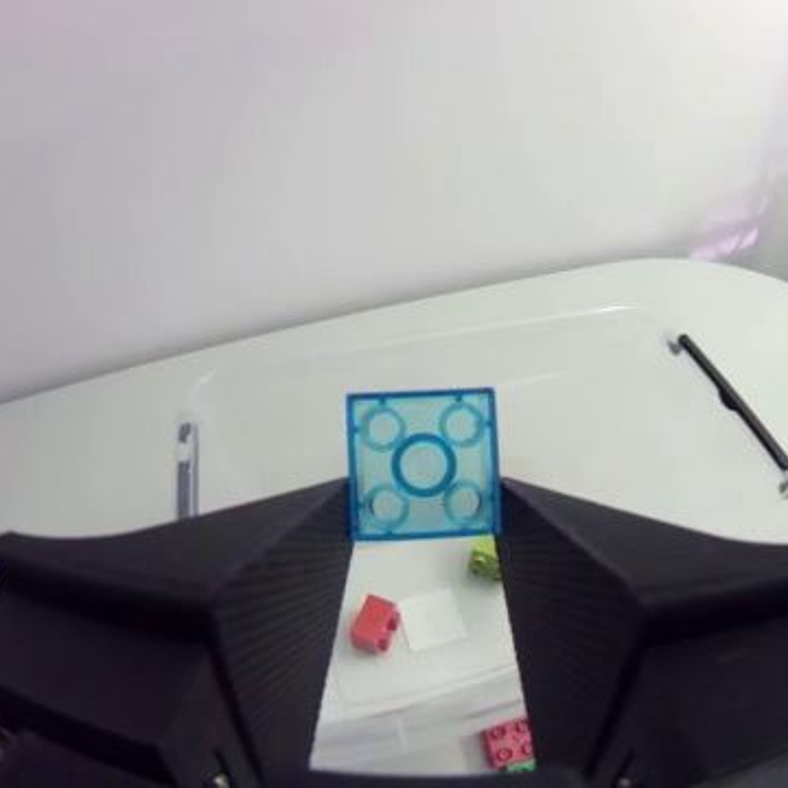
Check whether the width of the blue duplo brick at column 425, row 458 is under 0.02m. (Y/N)
Answer: N
What's the camera depth reading for the blue duplo brick at column 425, row 458, in m? No need to be exact. Answer in a sentence.
Answer: That's 0.10m.
